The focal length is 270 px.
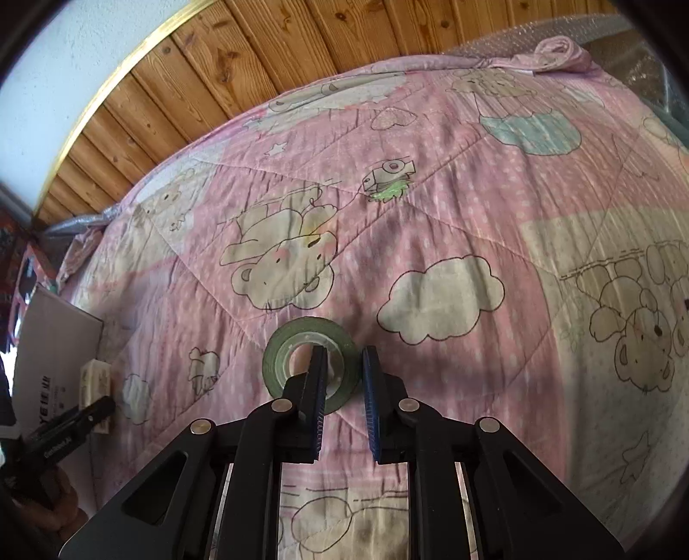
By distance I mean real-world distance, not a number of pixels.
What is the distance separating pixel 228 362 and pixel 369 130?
0.23m

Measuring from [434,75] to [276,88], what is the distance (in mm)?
223

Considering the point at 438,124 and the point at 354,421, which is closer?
the point at 354,421

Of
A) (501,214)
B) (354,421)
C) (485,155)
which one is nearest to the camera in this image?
(354,421)

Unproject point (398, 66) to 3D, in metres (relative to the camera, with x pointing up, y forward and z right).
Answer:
(0.296, 0.262, 0.078)

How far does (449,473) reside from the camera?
0.150ft

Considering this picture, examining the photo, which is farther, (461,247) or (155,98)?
(155,98)

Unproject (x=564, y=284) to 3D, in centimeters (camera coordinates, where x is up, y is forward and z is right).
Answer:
(0.1, 10.6, 12.0)

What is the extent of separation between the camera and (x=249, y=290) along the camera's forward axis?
176mm

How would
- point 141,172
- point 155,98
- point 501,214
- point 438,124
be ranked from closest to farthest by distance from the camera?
1. point 501,214
2. point 438,124
3. point 155,98
4. point 141,172

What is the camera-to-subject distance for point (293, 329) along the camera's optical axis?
0.12 m

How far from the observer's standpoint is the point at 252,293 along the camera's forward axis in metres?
0.17

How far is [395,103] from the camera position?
0.769 feet

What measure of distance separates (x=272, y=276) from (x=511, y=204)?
0.16 metres

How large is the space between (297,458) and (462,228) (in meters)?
0.14

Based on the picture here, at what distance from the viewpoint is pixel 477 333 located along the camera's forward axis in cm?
11.4

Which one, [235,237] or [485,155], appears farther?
[235,237]

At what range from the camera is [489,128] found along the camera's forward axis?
0.17 m

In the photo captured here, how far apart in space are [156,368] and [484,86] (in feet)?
1.45

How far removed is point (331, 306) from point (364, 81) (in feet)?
1.03

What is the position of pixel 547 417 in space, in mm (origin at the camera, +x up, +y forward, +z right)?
(-60, 83, 95)

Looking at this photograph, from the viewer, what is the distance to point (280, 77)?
0.937ft

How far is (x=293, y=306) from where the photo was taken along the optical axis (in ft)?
0.51
